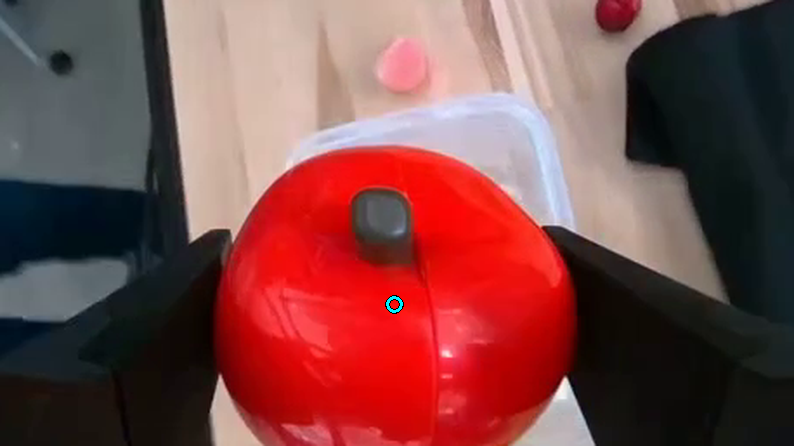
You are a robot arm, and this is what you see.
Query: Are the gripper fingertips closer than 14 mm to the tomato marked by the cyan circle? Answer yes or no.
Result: No
